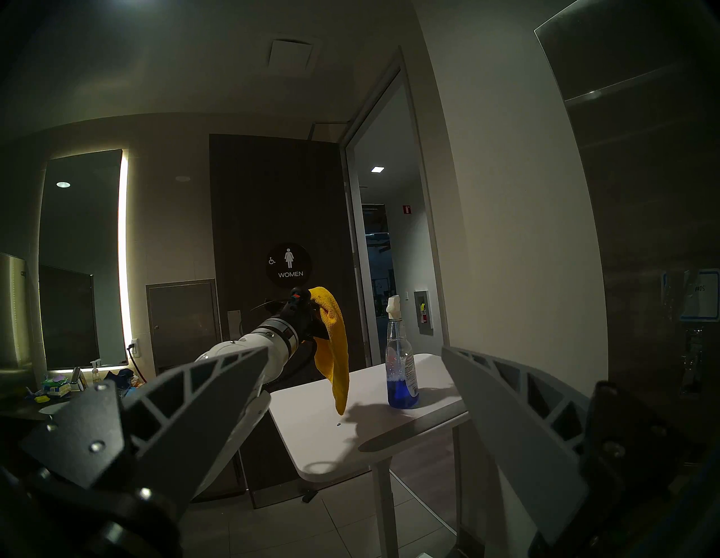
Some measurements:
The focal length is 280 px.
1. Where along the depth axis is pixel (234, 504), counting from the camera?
approx. 153 cm
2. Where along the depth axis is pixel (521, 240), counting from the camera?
approx. 48 cm
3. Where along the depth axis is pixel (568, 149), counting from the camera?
approx. 37 cm
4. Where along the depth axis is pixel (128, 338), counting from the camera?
approx. 150 cm
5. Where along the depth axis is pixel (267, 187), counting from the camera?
approx. 174 cm
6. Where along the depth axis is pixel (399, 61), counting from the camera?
approx. 121 cm
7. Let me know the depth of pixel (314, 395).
approx. 80 cm
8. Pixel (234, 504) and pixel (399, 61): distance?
approx. 275 cm
